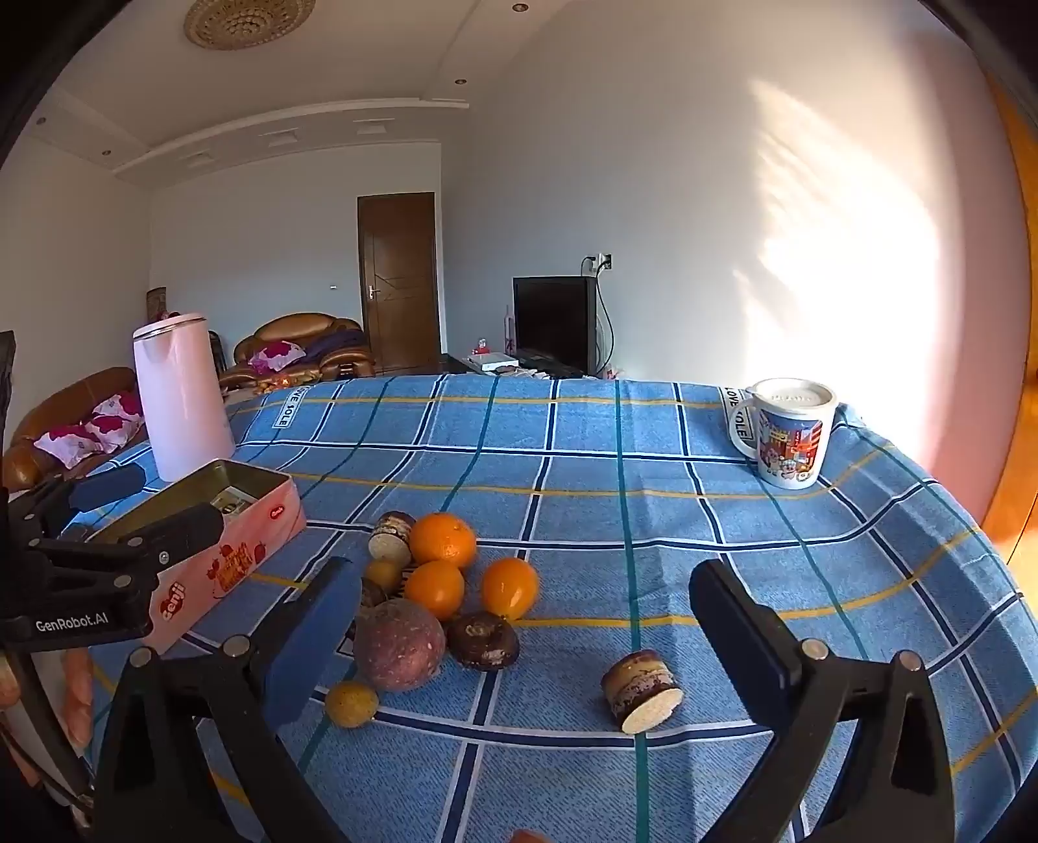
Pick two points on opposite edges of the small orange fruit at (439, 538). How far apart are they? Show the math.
Real span ≈ 4.4 cm
Endpoints: (410, 536), (475, 542)
Apparent span = √((475 − 410)² + (542 − 536)²) = 65 px
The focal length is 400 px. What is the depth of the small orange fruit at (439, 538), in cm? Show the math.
Depth = focal length × real span / apparent span = 400 × 4.4 / 65 = 27.1 cm
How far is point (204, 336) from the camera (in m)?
0.397
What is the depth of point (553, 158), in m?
1.797
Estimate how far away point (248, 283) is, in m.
3.195
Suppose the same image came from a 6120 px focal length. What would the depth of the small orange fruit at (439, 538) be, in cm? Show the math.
Depth = focal length × real span / apparent span = 6120 × 4.4 / 65 = 414.3 cm
